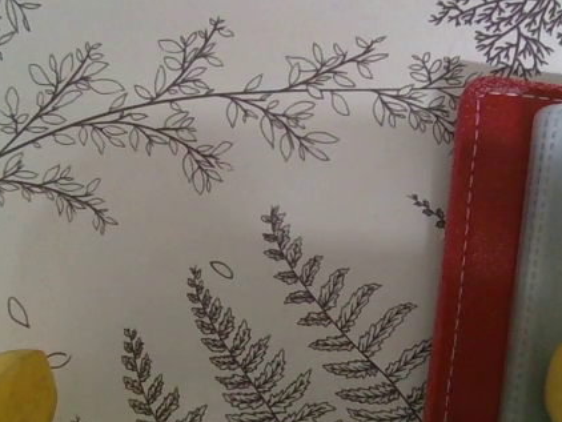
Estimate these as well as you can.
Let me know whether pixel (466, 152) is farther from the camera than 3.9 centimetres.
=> Yes
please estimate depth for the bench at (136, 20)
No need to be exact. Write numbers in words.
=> Eleven centimetres
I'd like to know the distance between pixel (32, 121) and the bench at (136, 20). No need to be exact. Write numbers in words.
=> Three centimetres
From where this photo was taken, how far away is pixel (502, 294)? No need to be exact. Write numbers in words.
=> Ten centimetres
